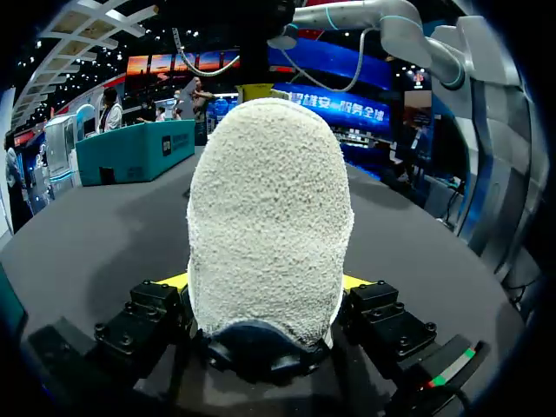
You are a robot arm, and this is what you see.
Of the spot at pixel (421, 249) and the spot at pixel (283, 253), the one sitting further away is the spot at pixel (421, 249).
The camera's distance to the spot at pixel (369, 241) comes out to 20 cm.
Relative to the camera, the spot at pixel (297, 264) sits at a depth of 6 cm.
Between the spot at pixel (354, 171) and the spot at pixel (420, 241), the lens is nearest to the spot at pixel (420, 241).
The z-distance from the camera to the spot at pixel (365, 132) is 238 cm.
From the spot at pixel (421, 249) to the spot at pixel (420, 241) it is 2 cm.
